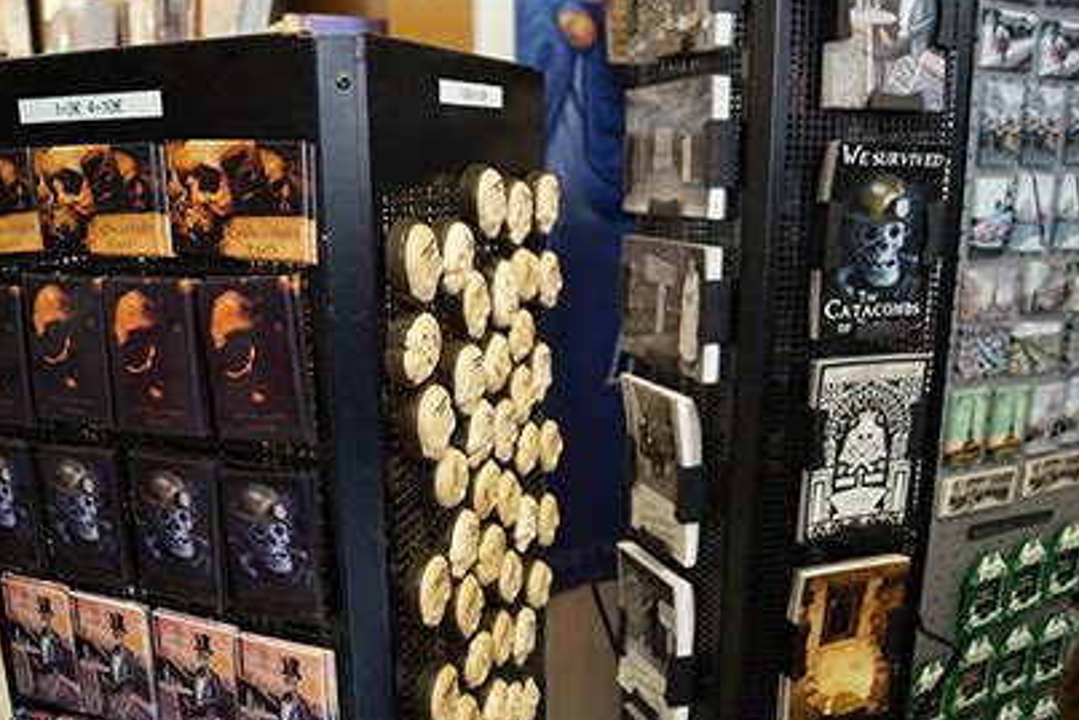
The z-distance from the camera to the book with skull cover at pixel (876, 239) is 93 centimeters.
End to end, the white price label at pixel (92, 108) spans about 9 centimeters.
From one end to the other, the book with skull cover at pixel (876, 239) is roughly 14 centimeters.
